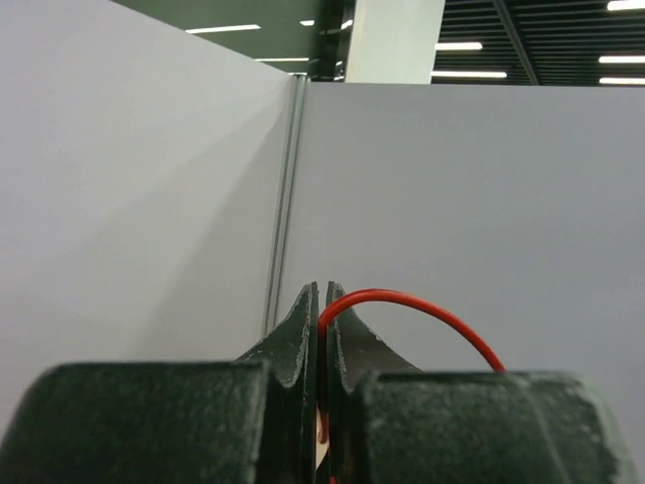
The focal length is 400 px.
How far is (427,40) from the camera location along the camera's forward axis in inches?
77.69

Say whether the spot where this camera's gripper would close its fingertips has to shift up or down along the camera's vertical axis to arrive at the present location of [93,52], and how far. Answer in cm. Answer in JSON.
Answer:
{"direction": "up", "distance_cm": 29.9}

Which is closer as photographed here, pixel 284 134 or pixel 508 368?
pixel 508 368

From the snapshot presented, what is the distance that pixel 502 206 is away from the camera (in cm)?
72.9

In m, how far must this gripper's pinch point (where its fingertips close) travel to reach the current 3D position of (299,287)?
0.854

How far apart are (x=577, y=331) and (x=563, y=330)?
2.1 cm

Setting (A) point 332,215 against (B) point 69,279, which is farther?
(A) point 332,215

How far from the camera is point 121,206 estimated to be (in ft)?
2.169

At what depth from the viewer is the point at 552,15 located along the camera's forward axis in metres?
3.010

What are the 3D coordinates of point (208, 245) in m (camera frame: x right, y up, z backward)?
(-0.255, -0.004, -0.837)

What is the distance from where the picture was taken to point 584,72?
137.35 inches

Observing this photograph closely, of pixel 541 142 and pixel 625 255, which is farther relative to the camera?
pixel 541 142

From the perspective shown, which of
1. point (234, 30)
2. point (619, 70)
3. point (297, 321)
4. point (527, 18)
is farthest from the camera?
point (619, 70)

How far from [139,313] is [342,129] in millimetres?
569

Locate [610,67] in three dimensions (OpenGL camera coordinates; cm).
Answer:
(240.7, 150.8, -333.4)

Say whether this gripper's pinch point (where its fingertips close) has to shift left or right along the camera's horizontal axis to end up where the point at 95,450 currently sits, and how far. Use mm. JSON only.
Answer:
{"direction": "left", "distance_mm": 16}

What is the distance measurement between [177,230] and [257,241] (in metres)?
0.233

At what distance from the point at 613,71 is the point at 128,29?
4.059 m

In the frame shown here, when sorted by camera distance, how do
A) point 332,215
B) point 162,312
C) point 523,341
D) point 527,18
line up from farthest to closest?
point 527,18, point 332,215, point 162,312, point 523,341

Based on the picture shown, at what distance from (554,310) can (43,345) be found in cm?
84.7

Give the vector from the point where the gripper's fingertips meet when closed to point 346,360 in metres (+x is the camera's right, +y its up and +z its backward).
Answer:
(0.005, -0.005, 0.070)

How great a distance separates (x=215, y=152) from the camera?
2.618 feet

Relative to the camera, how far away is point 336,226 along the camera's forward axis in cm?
92.0

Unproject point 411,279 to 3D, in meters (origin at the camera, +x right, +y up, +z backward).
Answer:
(0.175, -0.076, -0.831)

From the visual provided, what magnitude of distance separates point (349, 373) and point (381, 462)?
0.041 meters

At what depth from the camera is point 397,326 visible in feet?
2.815

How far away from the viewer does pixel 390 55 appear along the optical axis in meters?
1.906
